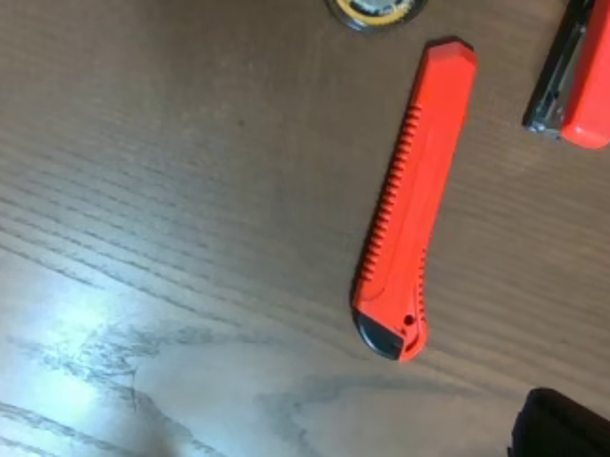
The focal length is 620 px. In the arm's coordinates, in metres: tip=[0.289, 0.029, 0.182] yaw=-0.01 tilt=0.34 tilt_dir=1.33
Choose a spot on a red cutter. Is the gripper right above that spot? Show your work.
Red cutter: pixel (387, 296)
Spot straight below the gripper: (189, 220)
Error right in the picture ~ 0.091 m
Error up in the picture ~ -0.033 m
Picture right, in the arm's axes = (cos(yaw), sin(yaw)) = (cos(-0.01), sin(-0.01)) = (1.000, -0.010)
Picture up, in the arm's axes = (-sin(yaw), cos(yaw)) = (0.010, 1.000)
Move = error right * picture right + error up * picture up = 0.091 * (1.000, -0.010) + (-0.033) * (0.010, 1.000) = (0.091, -0.034) m
New position = tip + move = (0.289, 0.029) + (0.091, -0.034) = (0.380, -0.005) m
Distance to move = sqrt(0.091**2 + (-0.034)**2) = 0.097 m
Lined up (within 0.02 m)? 0.097 >= 0.02, so no
